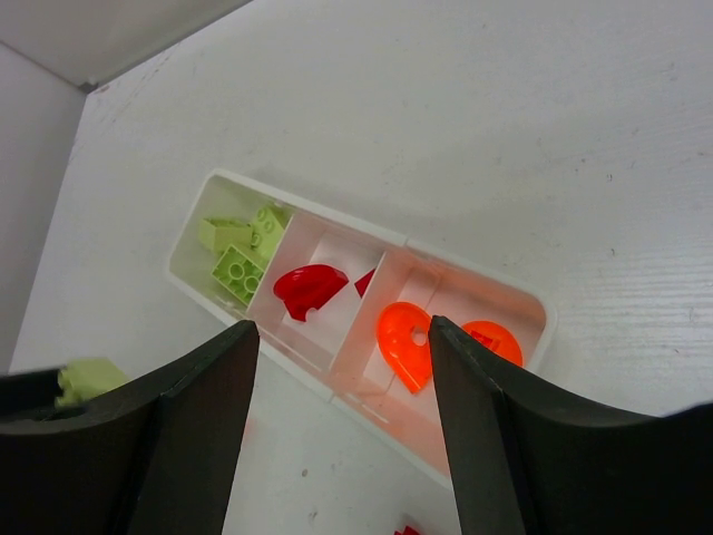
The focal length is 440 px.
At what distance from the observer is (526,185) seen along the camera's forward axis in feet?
0.900

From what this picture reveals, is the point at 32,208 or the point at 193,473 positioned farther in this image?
the point at 32,208

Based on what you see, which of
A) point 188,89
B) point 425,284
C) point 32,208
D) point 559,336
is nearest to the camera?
point 559,336

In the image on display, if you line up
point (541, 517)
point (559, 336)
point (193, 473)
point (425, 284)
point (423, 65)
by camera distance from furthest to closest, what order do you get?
point (423, 65)
point (425, 284)
point (559, 336)
point (193, 473)
point (541, 517)

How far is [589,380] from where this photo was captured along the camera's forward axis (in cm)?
22.8

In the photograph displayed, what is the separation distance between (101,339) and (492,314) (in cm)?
43.7

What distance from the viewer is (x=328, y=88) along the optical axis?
15.65 inches

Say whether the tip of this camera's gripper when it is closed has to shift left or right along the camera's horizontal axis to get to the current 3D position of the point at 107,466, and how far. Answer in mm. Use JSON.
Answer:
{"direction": "left", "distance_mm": 30}

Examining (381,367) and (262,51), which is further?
(262,51)

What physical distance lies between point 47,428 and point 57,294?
633 millimetres

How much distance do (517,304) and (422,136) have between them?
155 mm

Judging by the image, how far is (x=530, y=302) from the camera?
20.4 centimetres

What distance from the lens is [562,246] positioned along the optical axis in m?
0.253

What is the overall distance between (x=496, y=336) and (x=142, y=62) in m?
0.652

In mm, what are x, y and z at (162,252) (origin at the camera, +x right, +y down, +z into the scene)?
(-211, -20, 471)

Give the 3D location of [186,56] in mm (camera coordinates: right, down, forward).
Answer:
(-222, -277, 563)

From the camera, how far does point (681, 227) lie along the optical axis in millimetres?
224

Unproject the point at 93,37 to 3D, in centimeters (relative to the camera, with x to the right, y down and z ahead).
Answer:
(-38.7, -34.0, 63.4)

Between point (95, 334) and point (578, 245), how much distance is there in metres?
0.503

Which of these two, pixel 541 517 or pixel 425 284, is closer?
pixel 541 517

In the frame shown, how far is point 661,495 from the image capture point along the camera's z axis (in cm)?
4.0

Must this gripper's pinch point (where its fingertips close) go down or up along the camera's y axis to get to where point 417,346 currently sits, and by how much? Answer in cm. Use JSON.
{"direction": "down", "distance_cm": 2.7}

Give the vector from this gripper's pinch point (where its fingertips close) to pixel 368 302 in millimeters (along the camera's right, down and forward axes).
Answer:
(11, 0, 122)

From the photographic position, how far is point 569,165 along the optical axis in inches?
10.34

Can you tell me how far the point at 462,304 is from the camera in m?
0.272

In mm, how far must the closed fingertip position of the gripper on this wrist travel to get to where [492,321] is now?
140

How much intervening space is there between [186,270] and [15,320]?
0.494m
